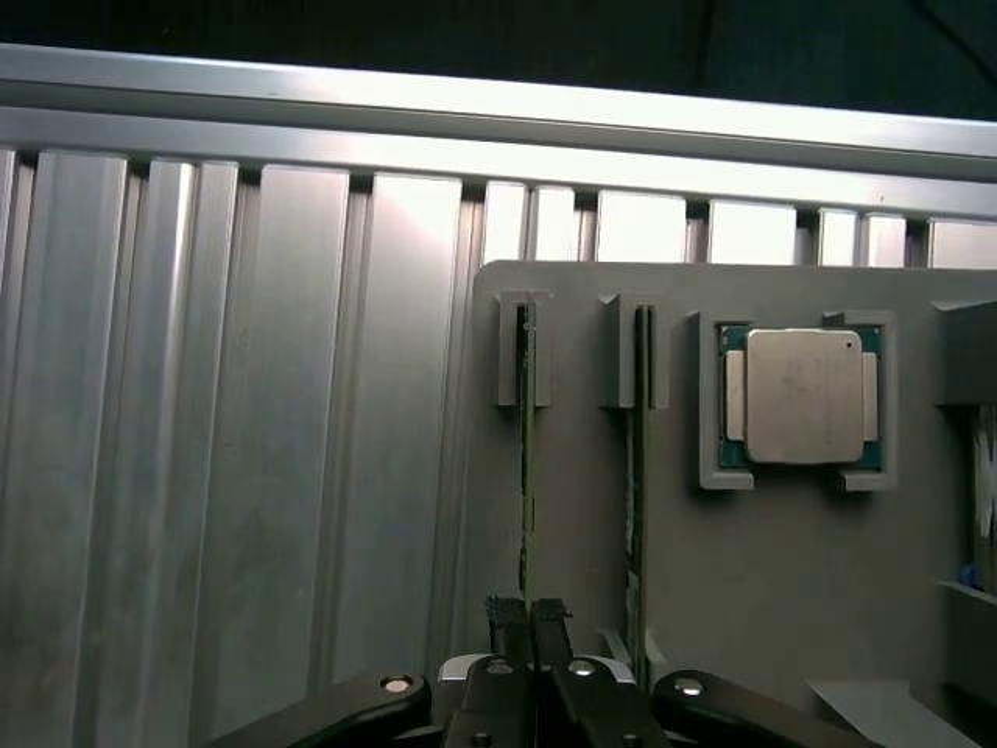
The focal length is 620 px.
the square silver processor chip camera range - 19 cm
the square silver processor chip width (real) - 4 cm
